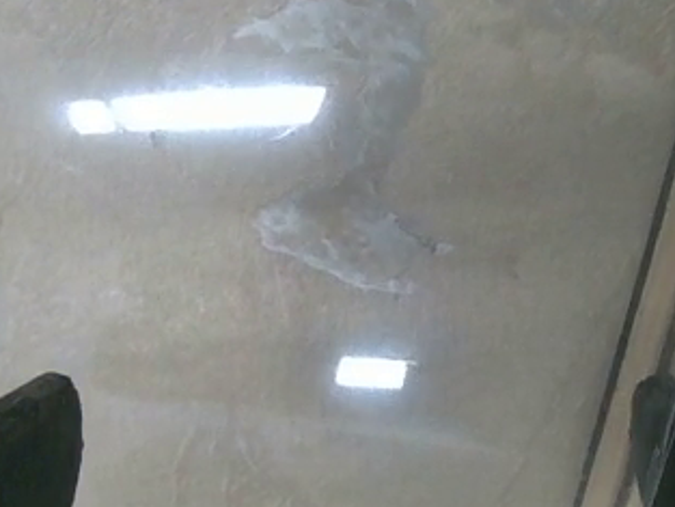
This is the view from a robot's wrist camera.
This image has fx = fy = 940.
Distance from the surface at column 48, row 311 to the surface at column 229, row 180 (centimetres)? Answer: 5.2 cm.
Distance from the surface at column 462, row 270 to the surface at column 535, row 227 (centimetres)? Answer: 1.6 cm.
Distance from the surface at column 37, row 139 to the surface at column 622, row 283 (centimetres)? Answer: 11.5 cm.
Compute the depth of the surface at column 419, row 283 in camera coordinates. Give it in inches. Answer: 7.1 in.
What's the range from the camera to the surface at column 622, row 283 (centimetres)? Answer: 17.3 cm.
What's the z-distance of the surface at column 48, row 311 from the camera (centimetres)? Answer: 19.8 cm.
